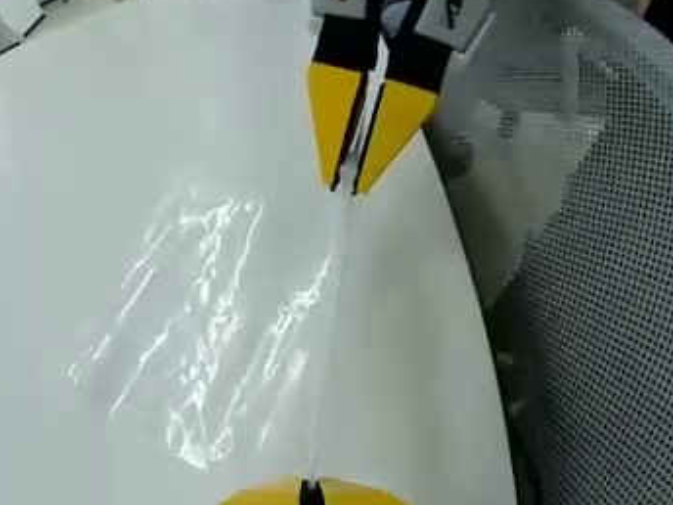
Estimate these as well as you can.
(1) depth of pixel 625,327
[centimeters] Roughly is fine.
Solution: Depth: 17 cm.
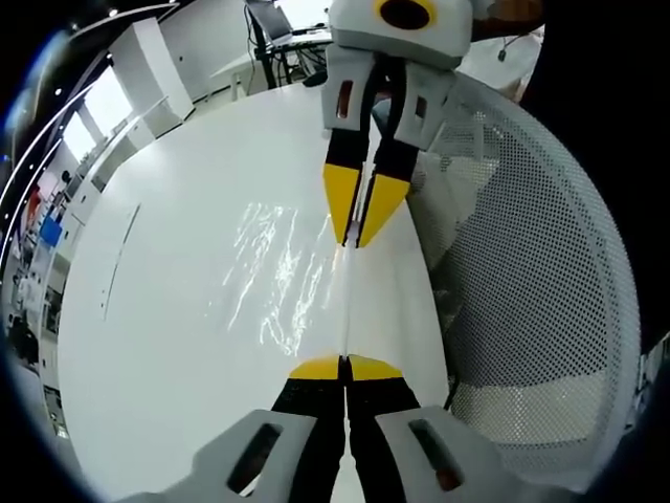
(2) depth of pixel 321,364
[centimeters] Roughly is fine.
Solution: Depth: 10 cm.
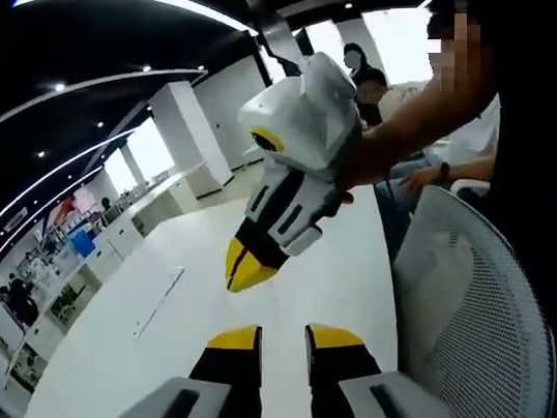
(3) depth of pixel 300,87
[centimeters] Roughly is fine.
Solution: Depth: 12 cm.
